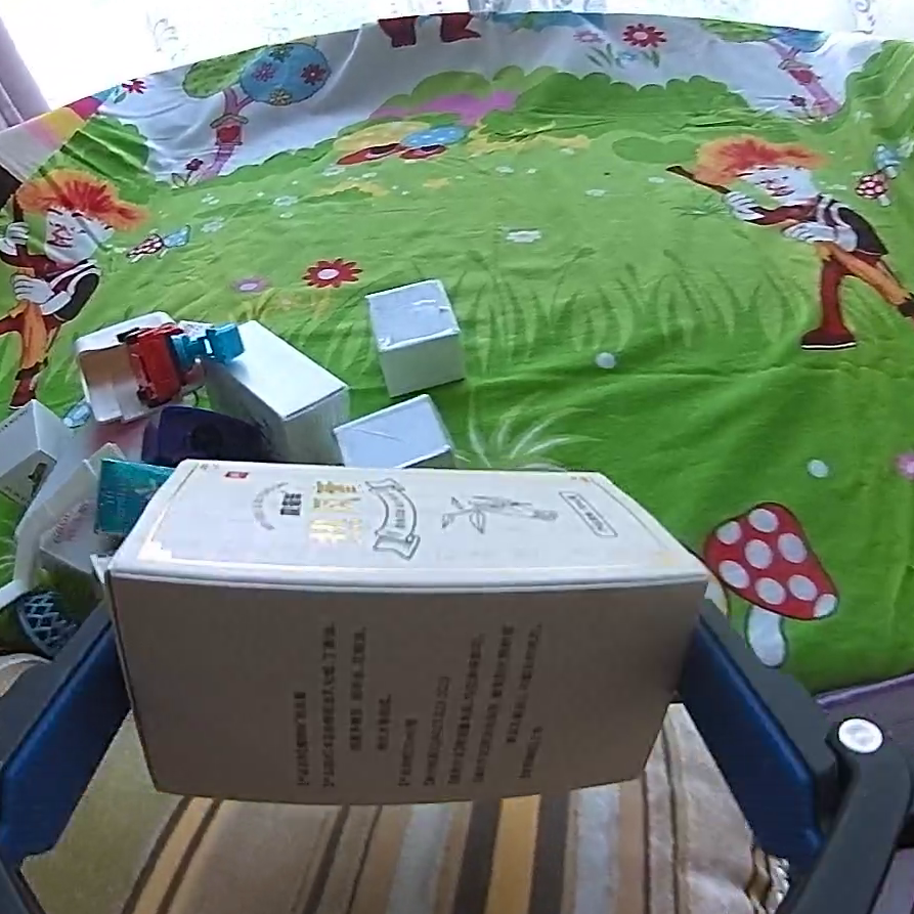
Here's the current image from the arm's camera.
### Width of the small white box at 415,327 please.
4.0 cm

### Estimate depth: the small white box at 415,327.
30.3 cm

### How much distance separates the camera from the barcoded white carton at 336,637?
8.7 cm

